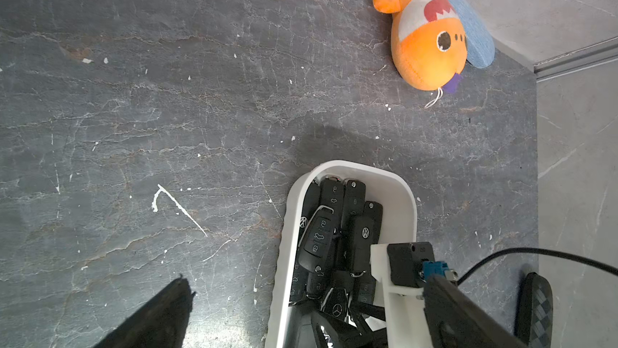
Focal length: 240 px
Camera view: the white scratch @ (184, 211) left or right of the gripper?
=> My answer: left.
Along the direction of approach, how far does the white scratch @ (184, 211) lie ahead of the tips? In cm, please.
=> 13.8 cm more.
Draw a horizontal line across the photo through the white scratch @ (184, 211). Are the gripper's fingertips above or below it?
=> The gripper's fingertips appear below the white scratch @ (184, 211) in the photo.
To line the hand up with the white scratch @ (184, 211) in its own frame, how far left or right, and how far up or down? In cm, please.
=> Go 12.8 cm to the left and 7.2 cm down.
